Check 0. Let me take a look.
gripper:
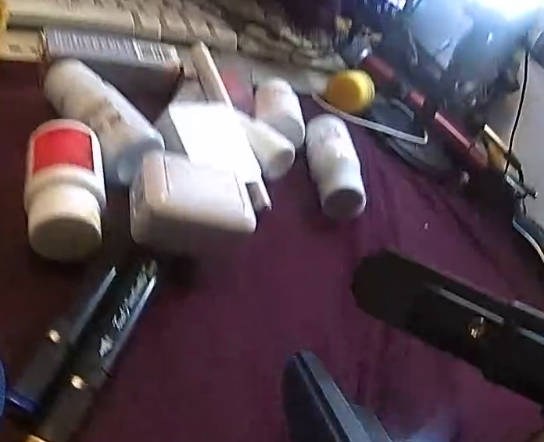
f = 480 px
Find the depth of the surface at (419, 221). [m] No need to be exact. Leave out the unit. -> 0.37
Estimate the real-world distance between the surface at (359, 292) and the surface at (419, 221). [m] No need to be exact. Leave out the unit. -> 0.25
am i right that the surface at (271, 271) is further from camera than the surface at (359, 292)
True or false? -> True
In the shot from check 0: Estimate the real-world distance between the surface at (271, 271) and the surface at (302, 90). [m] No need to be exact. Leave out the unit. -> 0.25
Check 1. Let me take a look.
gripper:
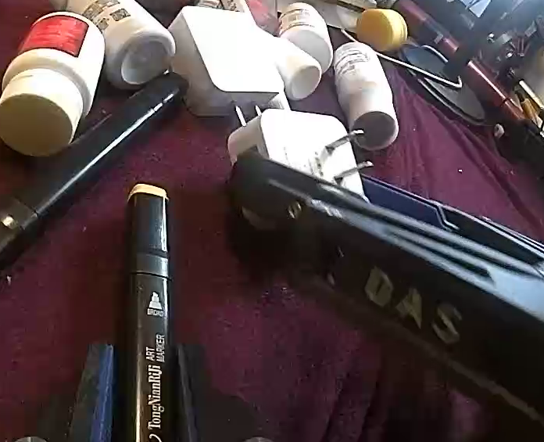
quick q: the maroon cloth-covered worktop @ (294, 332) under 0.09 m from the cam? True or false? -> False
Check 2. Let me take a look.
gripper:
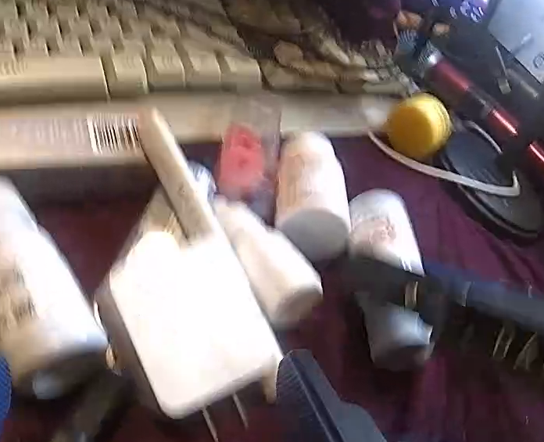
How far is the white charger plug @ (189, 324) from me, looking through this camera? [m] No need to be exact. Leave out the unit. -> 0.15
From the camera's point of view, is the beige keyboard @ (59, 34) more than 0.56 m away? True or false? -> False
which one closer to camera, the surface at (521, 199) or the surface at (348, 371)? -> surface at (348, 371)
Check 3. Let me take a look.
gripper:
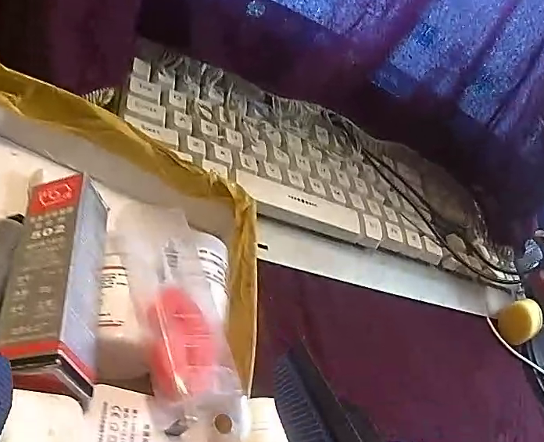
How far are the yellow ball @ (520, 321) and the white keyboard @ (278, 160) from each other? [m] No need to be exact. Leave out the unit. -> 0.28
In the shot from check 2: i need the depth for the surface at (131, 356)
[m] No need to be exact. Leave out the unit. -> 0.14
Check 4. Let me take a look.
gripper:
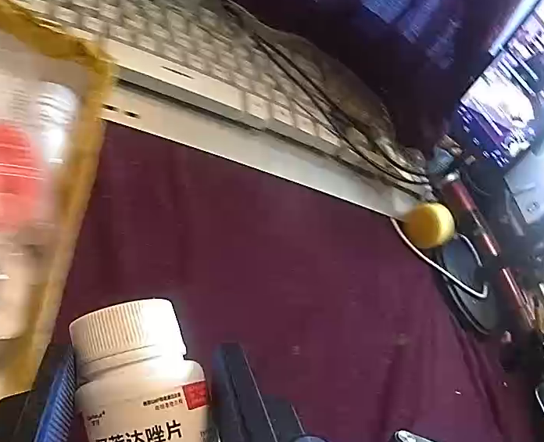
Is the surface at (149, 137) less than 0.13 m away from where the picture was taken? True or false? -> False
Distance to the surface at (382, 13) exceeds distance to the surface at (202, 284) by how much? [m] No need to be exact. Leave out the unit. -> 0.16
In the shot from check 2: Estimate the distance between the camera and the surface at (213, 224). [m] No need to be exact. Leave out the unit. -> 0.18
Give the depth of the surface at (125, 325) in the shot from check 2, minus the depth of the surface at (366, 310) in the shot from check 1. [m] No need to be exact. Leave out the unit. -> 0.04
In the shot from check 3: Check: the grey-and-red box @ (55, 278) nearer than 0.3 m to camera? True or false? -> True
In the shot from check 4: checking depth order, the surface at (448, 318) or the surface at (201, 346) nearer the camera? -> surface at (201, 346)
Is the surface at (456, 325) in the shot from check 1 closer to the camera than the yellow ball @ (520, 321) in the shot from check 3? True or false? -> True
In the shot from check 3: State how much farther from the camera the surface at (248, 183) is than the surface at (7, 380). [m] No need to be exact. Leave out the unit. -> 0.21
